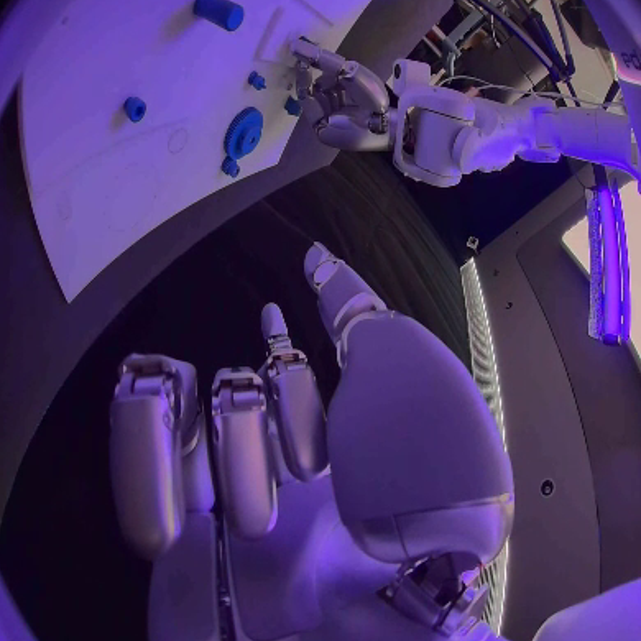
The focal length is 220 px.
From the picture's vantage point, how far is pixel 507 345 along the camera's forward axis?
4.791ft

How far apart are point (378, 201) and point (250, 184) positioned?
4.924 feet

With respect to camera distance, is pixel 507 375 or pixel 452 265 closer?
pixel 507 375

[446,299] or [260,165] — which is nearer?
[260,165]

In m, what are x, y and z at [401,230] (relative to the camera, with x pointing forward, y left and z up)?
(1.716, -0.666, 0.608)

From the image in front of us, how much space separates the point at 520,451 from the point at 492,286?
1540mm

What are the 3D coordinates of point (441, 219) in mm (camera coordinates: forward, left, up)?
(2411, -1480, 1041)

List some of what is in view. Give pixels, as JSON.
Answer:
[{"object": "board", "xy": [96, 199]}]

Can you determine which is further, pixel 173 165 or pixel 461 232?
pixel 461 232

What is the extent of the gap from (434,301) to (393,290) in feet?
2.08

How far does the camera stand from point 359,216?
1309 mm

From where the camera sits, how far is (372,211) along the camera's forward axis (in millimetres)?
1479

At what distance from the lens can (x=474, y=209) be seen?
2.27m

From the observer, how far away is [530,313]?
1.40 metres

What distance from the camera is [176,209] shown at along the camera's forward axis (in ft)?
0.78

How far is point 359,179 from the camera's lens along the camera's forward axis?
1.60 meters

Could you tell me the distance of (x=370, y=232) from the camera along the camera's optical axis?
1.31m

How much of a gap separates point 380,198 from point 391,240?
44.3 centimetres
